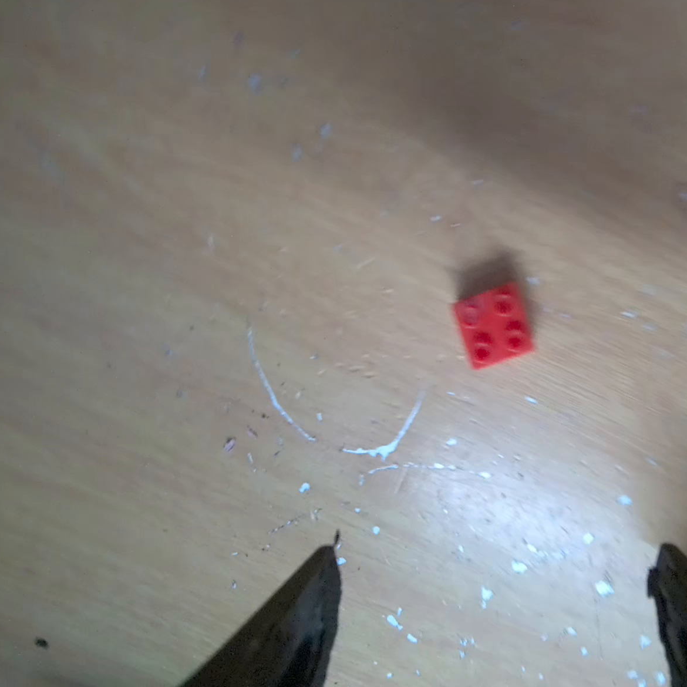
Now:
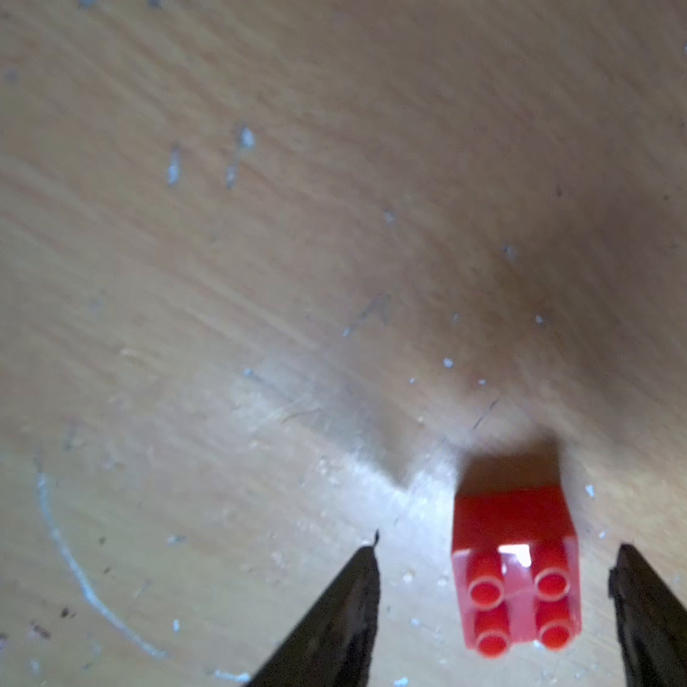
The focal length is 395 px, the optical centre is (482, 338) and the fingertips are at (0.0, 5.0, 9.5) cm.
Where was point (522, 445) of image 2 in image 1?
[485, 259]
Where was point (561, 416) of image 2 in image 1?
[502, 235]
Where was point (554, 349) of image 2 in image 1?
[490, 197]
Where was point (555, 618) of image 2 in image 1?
[510, 331]
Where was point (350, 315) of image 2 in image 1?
[384, 204]
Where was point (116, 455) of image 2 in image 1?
[282, 309]
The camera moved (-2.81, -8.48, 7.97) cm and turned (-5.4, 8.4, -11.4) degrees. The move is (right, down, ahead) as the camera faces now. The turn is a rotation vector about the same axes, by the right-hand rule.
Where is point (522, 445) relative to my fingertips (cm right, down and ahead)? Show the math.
Same point in image 1: (485, 259)
Lens distortion: small
Without the rotation = (485, 259) rotated by (5.4, -8.4, 11.4) degrees = (446, 215)
Parallax in y = 215 - 445 = -230 px
Pixels from centre = 215 - 338 = -123 px
Depth = (focal length * move down - pixels from centre * move ahead) / parallax = (395 * (-8.48) - (-123) * 7.97) / (-230) = (-3349.6 - (-980.31)) / (-230) = -2369.29 / (-230) = 10.3 cm
Right of the camera: about 1.1 cm
Down from the camera: about 2.6 cm
From the fingertips = (right, down, depth) - fingertips = (1.1, 2.6, 10.3) - (0.0, 5.0, 9.5) = (1.1, -2.4, 0.8) cm
Would the fingertips close on that exact spot? no
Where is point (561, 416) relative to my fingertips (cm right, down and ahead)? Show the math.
Same point in image 1: (502, 235)
Lens distortion: small
Without the rotation = (502, 235) rotated by (5.4, -8.4, 11.4) degrees = (468, 195)
Parallax in y = 195 - 416 = -221 px
Pixels from centre = 195 - 338 = -143 px
Depth = (focal length * move down - pixels from centre * move ahead) / parallax = (395 * (-8.48) - (-143) * 7.97) / (-221) = (-3349.6 - (-1139.71)) / (-221) = -2209.89 / (-221) = 10.0 cm
Right of the camera: about 2.0 cm
Down from the camera: about 1.8 cm
From the fingertips = (right, down, depth) - fingertips = (2.0, 1.8, 10.0) - (0.0, 5.0, 9.5) = (2.0, -3.2, 0.5) cm
Would the fingertips close on that exact spot? no
